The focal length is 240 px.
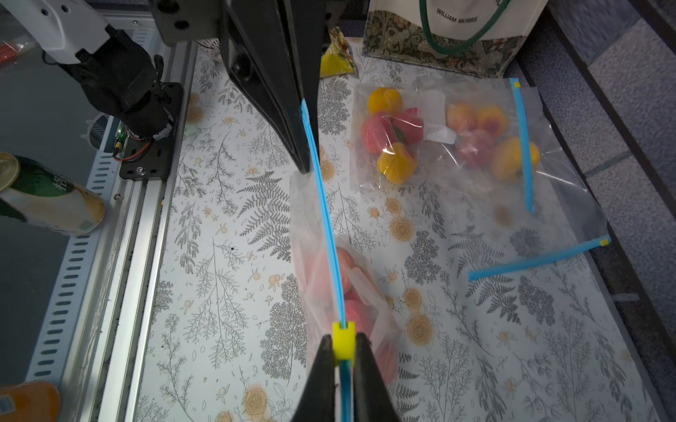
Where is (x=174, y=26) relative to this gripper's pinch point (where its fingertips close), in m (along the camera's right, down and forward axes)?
(-0.072, -0.125, 0.005)

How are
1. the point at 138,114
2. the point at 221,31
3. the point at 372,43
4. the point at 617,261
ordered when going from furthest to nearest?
the point at 372,43 > the point at 617,261 > the point at 138,114 > the point at 221,31

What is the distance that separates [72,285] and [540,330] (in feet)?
2.265

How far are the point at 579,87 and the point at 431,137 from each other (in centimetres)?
33.8

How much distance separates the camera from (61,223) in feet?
1.014

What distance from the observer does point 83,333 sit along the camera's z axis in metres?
0.307

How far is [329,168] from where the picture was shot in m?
0.437

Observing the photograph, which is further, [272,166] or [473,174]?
[473,174]

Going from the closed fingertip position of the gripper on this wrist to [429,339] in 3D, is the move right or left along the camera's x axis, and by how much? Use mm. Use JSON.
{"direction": "right", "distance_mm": 129}

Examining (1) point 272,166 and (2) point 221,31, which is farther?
(1) point 272,166

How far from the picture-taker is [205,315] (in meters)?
0.330

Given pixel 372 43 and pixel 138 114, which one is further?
pixel 372 43

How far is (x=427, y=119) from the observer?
0.413 meters

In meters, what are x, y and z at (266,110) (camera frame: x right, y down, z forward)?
(-0.043, -0.055, 0.136)

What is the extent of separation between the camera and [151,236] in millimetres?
362

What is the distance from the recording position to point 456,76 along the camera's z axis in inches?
22.27

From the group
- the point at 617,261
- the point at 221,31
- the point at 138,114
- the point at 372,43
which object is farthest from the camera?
the point at 372,43

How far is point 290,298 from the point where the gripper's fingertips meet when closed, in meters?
0.274

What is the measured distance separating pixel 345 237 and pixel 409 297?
13.2 cm

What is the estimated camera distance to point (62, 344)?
30.1cm

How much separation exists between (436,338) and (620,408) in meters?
0.278

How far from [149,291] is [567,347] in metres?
0.629

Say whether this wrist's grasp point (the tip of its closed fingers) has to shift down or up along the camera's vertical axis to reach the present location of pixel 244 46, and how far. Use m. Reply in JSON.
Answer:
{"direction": "up", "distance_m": 0.122}

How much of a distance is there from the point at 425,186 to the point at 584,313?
0.319m

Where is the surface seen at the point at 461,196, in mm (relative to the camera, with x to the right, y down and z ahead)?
(226, -29, 444)

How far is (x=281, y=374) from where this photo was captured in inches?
12.36

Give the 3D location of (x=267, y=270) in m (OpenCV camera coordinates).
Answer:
(-0.111, 0.083, 0.360)
